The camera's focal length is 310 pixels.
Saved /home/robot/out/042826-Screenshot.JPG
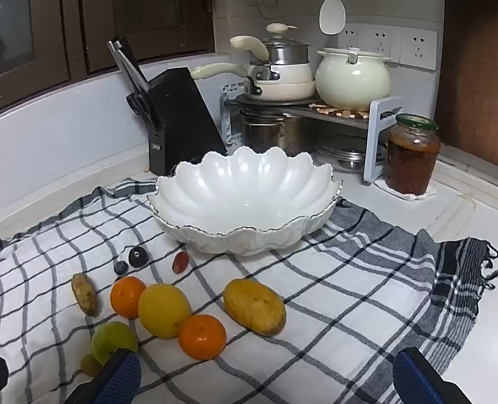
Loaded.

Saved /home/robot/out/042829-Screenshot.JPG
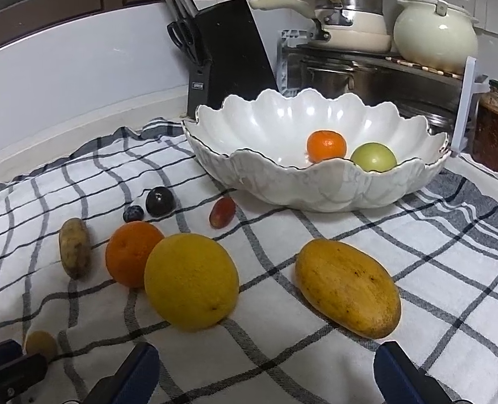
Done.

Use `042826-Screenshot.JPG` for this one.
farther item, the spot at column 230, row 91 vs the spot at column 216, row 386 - The spot at column 230, row 91
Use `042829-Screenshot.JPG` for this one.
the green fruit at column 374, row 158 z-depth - 27 cm
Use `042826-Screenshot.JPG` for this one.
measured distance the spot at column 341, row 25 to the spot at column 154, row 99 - 41 cm
